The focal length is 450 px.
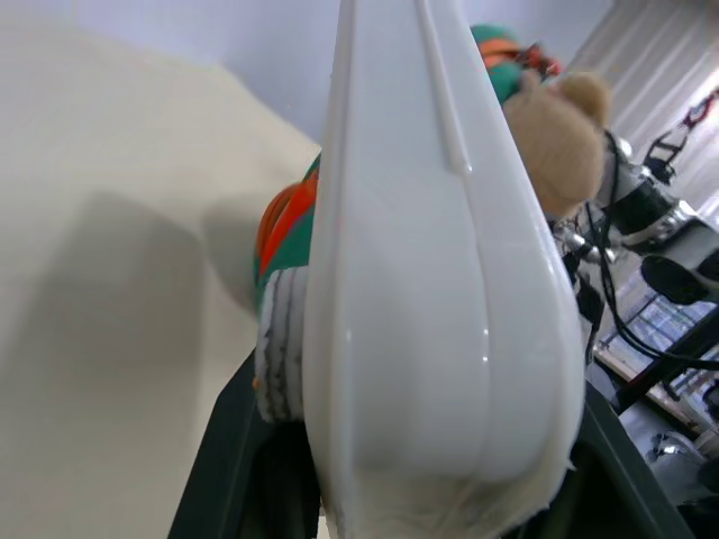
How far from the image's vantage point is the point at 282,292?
2.53 inches

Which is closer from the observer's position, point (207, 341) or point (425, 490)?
point (425, 490)

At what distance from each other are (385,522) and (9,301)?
207 mm

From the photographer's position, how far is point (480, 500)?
0.062m

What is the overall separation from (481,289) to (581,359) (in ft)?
0.057

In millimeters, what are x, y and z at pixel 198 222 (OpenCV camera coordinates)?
(-117, -35, 321)

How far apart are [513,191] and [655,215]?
1.333 ft

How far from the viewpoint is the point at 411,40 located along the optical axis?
8.5 centimetres

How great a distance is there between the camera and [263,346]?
62 mm

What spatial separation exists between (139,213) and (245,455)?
274mm

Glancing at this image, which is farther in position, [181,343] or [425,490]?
[181,343]

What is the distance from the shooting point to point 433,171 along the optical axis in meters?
0.066

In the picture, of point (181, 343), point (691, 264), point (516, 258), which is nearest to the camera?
point (516, 258)

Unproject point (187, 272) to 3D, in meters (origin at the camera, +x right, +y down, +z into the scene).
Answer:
(-0.107, 0.001, 0.275)

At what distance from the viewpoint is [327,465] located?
0.060 m

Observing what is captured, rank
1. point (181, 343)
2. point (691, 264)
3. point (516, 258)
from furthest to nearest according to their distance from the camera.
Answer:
point (691, 264), point (181, 343), point (516, 258)

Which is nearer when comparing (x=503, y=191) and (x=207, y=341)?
(x=503, y=191)

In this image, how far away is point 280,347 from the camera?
6.2cm

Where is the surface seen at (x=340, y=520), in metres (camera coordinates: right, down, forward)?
(-0.003, 0.036, 0.063)

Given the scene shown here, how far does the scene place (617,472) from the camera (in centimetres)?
6.1

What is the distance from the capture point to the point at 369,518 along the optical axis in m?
0.063

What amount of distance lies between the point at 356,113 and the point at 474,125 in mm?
19
